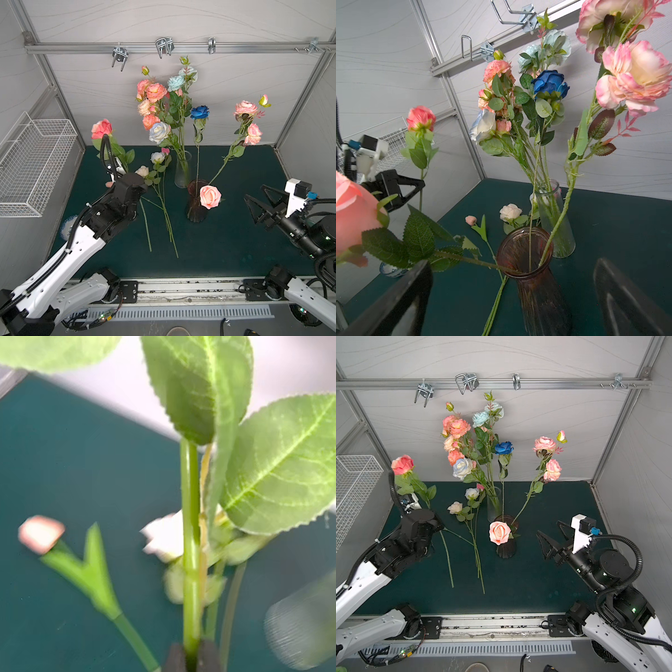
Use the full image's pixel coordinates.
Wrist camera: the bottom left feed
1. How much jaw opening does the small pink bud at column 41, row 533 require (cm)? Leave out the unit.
5.0
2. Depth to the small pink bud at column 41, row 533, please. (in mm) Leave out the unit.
418
